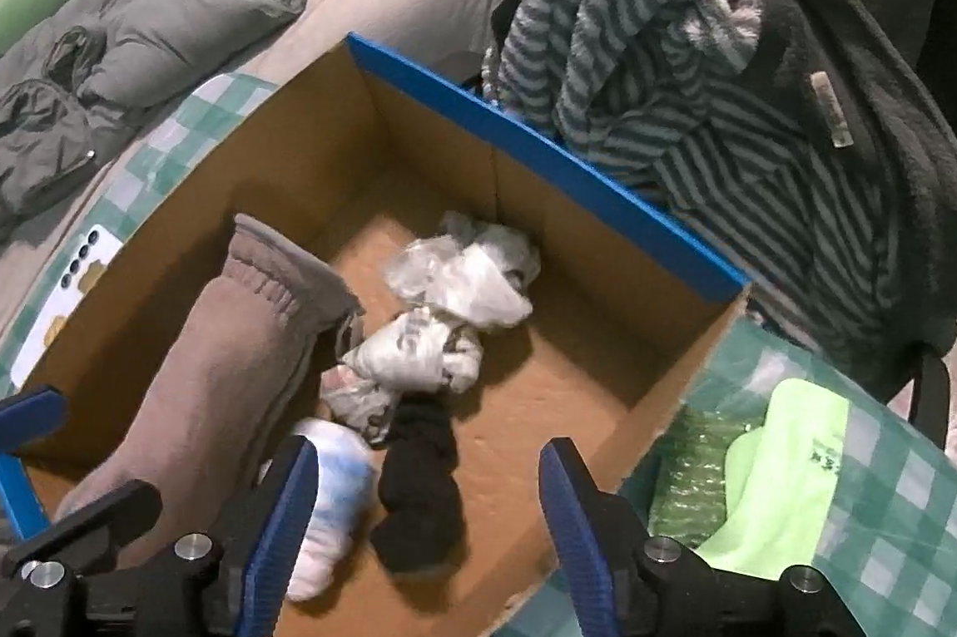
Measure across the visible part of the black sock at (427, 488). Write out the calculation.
Physical size ≈ 3.8 cm
Edges: (380, 480), (460, 494)
Apparent size = √((460 - 380)² + (494 - 480)²) = 81 px
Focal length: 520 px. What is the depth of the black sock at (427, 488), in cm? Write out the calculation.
Distance = focal length · physical size / apparent size = 520 · 3.8 / 81 = 24.4 cm
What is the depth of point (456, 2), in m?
0.842
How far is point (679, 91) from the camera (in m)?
0.374
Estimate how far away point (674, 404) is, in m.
0.152
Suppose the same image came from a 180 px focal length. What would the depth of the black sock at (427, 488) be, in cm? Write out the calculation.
Distance = focal length · physical size / apparent size = 180 · 3.8 / 81 = 8.4 cm
